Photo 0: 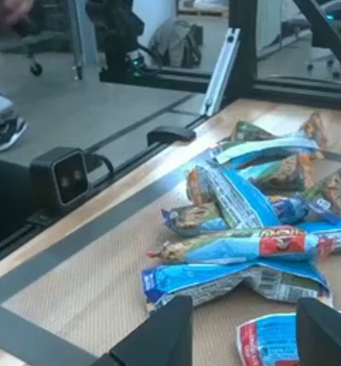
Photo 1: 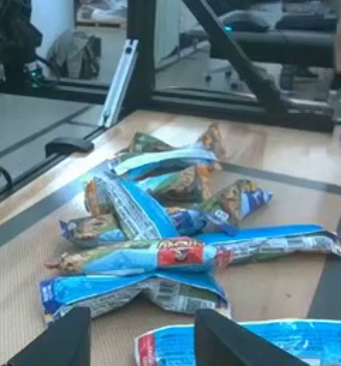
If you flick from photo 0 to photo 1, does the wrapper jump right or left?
left
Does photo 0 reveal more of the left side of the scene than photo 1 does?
yes
